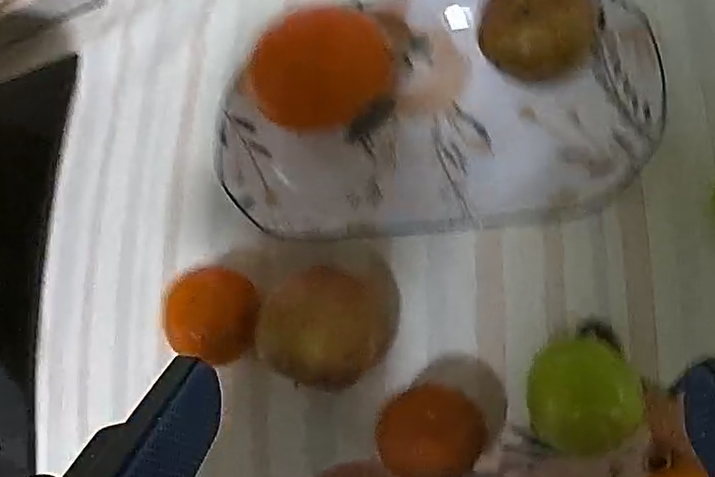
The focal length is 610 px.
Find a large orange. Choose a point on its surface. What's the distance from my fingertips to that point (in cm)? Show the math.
Where the fingertips would meet: pixel (451, 360), depth ≈ 12.9 cm
Large orange: pixel (324, 58), depth ≈ 33.4 cm
Ahead = object depth - fingertip depth = 33.4 - 12.9 = 20.5 cm
Right of the fingertips ≈ -6.9 cm
Down from the fingertips ≈ -11.1 cm
Distance = sqrt(ahead^2 + right^2 + down^2) = sqrt(20.5^2 + (-6.9)^2 + (-11.1)^2) = 24.3 cm
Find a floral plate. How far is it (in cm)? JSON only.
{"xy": [467, 143], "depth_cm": 35.8}
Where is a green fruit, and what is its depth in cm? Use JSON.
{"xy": [582, 389], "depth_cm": 26.3}
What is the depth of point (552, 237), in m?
0.34
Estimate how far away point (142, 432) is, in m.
0.08
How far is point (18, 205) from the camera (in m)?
0.46
